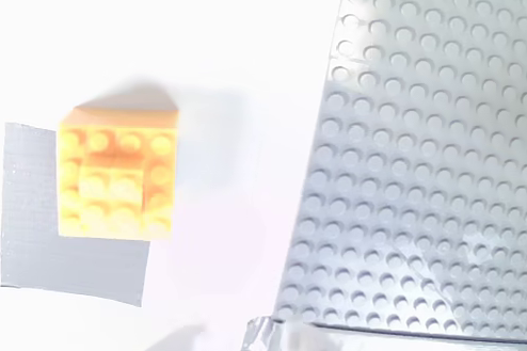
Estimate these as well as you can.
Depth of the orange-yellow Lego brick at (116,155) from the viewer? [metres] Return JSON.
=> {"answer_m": 0.151}
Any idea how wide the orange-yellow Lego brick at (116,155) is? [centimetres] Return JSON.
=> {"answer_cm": 3.2}
